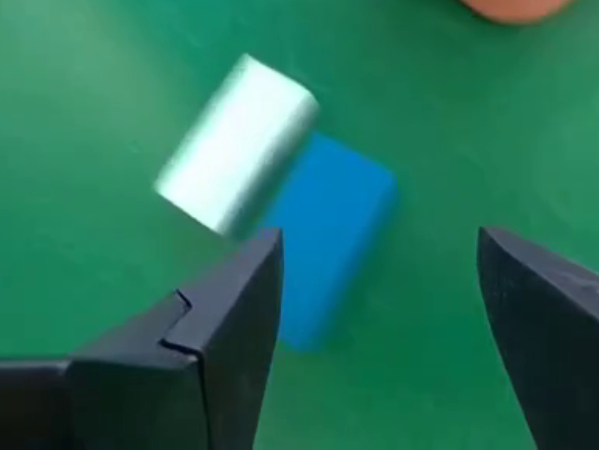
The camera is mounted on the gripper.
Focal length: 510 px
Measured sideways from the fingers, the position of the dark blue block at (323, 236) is 17 millimetres to the left.
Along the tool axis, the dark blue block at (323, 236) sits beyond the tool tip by 41 millimetres.
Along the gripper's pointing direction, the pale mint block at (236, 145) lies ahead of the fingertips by 76 millimetres.
